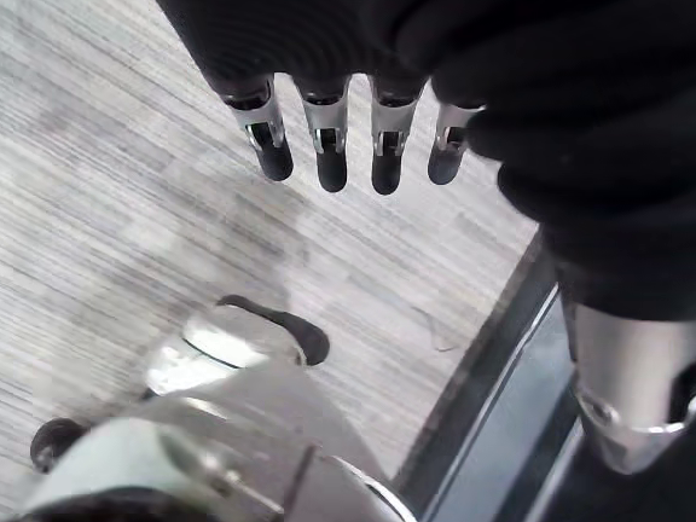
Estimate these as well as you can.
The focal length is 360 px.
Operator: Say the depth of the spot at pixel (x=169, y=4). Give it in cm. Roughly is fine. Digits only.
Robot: 8
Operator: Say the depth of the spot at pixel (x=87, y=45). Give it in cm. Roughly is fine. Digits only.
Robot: 53
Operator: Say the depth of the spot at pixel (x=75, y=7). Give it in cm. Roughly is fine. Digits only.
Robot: 53
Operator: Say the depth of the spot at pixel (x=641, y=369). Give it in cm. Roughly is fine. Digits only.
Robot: 7
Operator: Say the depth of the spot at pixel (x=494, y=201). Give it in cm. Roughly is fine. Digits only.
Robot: 63
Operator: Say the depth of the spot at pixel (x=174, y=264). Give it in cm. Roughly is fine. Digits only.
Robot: 56
